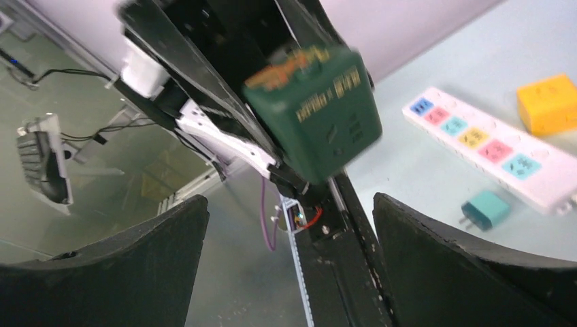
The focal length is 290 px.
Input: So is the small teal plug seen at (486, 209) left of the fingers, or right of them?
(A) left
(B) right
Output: B
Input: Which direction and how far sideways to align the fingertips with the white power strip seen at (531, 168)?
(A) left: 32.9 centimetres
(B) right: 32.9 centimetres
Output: B
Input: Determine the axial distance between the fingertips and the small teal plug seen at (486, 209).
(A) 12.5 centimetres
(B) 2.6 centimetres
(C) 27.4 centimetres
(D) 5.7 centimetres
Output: A
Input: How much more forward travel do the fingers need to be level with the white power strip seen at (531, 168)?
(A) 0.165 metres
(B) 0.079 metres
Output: A
